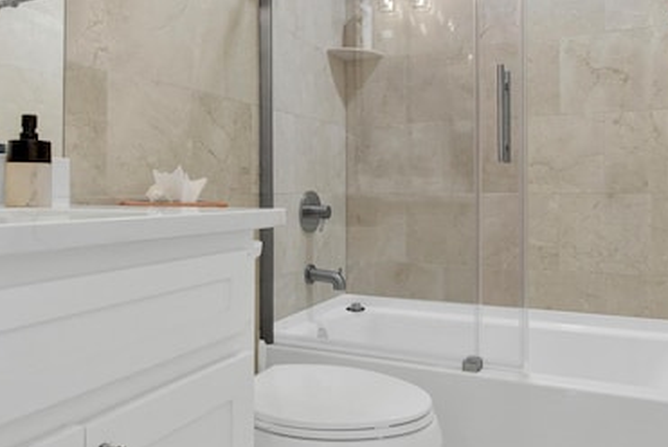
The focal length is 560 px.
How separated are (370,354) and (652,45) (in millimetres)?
1553

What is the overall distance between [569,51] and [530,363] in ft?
4.02

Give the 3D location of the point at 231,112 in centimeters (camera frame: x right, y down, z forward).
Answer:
(-35, -38, 191)

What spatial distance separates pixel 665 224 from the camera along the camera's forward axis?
6.88 ft

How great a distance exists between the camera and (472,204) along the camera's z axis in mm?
2030

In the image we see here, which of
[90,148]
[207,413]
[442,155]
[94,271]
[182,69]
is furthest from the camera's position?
[442,155]

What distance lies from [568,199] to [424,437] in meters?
1.34

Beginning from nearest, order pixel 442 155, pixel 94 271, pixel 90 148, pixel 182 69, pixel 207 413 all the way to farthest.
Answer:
pixel 94 271
pixel 207 413
pixel 90 148
pixel 182 69
pixel 442 155

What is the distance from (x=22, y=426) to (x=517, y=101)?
180cm

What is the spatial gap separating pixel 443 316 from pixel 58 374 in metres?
1.58

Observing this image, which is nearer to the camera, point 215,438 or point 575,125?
point 215,438

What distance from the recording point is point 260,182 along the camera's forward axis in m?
2.08

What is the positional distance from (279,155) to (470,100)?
73cm

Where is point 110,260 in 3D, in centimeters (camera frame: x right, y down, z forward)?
(-26, 4, 68)

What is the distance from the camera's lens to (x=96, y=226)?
0.62m

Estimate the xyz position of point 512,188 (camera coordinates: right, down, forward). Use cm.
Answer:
(66, -13, 207)

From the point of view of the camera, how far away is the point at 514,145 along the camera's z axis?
201 cm

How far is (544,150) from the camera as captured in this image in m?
2.29

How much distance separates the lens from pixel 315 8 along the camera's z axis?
2138 mm

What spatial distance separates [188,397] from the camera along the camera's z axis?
0.79 meters

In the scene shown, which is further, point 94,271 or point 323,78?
point 323,78

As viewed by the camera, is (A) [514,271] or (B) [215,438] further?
(A) [514,271]

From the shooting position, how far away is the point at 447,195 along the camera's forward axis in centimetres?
206
